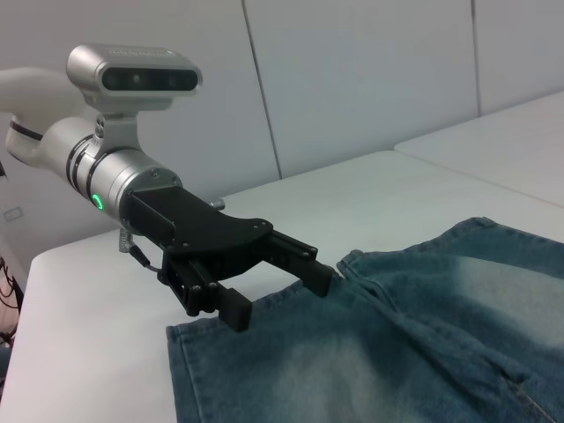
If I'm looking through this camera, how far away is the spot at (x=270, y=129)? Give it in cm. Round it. 89 cm
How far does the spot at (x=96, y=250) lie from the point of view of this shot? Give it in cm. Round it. 76 cm
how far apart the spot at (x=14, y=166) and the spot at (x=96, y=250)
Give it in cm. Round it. 18 cm
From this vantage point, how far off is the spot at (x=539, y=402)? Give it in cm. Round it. 32 cm
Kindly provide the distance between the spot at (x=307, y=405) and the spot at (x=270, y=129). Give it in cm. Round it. 58 cm
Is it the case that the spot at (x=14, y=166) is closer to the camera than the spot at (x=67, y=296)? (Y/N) N
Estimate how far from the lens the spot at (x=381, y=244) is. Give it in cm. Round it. 60 cm
